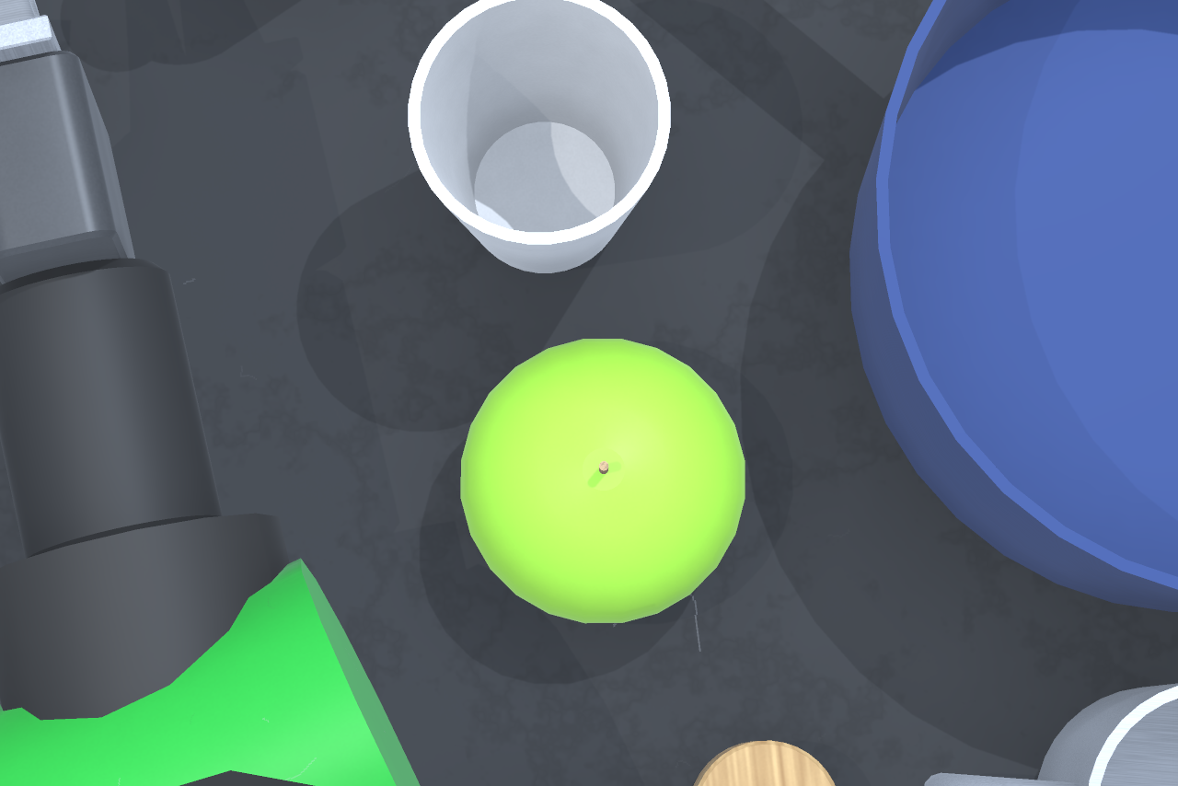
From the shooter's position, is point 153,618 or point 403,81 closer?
point 153,618

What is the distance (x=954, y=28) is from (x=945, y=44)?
1.2 centimetres

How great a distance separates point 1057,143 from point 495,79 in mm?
168

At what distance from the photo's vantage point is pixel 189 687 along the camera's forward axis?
0.71 m

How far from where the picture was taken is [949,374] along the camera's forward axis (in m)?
0.90

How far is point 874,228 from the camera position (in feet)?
2.62

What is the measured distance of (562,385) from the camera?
83.5 centimetres

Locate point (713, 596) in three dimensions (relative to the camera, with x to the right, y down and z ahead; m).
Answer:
(0.035, 0.058, 0.893)

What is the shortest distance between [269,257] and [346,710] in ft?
0.76

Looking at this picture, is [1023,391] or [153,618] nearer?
[153,618]

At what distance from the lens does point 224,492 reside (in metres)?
0.90

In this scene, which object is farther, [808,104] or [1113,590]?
[808,104]

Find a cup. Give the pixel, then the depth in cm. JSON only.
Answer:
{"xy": [539, 126], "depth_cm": 90.4}

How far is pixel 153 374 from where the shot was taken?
746 millimetres

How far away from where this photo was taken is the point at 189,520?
0.73 metres

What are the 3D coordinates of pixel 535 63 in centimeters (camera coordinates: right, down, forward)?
(-1.5, -8.9, 85.1)

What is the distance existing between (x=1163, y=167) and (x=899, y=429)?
0.365 ft

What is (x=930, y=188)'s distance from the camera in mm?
902
